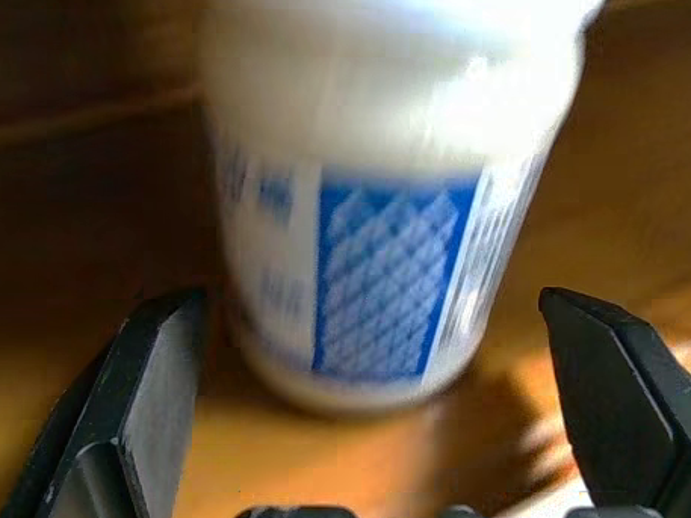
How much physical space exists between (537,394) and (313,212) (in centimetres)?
6.9

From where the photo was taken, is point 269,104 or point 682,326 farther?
point 682,326

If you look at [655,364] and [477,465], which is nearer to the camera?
[655,364]

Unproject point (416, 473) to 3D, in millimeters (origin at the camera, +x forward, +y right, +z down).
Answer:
(111, 13, 41)

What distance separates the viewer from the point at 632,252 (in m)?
0.157

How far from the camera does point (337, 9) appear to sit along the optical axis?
6.8 centimetres

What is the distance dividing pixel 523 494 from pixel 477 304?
36mm

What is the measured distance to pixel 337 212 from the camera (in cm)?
8.4

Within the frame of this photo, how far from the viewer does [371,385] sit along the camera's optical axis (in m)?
0.110

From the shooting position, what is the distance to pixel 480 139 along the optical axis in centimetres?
8.0

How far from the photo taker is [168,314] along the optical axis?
0.090 metres

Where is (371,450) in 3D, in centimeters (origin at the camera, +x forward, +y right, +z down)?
(11.3, 0.5, 3.7)

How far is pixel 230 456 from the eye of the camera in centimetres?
11.1

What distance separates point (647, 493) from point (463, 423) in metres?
0.046

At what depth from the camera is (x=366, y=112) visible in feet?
0.245

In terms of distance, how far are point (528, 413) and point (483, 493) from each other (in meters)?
0.021

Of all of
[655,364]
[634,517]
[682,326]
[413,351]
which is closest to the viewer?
[634,517]

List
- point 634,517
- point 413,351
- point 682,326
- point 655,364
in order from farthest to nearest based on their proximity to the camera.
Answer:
point 682,326
point 413,351
point 655,364
point 634,517

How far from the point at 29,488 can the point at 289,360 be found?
0.053 m

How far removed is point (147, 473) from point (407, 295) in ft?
0.153

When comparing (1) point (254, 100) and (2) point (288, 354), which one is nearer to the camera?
(1) point (254, 100)

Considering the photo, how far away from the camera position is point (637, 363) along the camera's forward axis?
8.2 centimetres

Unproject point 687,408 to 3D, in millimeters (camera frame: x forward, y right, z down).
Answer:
(74, 43, 19)
